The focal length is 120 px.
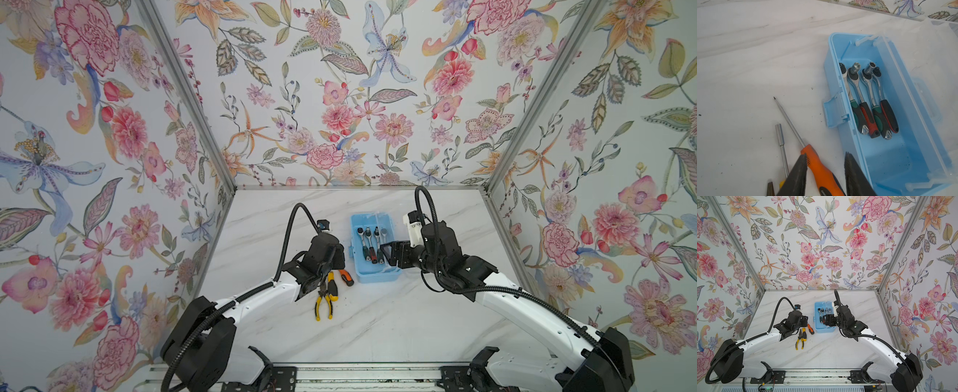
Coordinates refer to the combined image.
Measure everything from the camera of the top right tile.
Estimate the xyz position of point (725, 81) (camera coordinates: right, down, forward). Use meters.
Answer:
(-0.181, -0.027, 0.218)

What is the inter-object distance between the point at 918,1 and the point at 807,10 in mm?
442

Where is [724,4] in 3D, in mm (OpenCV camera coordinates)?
(-237, -201, 272)

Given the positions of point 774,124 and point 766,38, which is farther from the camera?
point 766,38

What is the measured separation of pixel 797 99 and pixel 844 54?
0.145 m

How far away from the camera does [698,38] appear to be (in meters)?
0.231

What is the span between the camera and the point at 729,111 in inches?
8.06

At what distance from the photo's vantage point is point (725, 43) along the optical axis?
24.2 centimetres

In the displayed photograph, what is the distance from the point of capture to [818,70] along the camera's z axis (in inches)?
10.95

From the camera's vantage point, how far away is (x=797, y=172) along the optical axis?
75 mm

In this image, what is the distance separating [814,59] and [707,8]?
0.252 metres

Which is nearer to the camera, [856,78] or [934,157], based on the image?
[934,157]

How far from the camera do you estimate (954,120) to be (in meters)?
0.341

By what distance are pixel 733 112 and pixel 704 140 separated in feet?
0.157

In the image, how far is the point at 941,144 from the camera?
0.209 meters

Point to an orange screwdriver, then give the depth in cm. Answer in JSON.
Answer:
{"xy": [823, 176], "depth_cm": 18.9}

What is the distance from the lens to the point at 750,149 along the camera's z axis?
196 millimetres
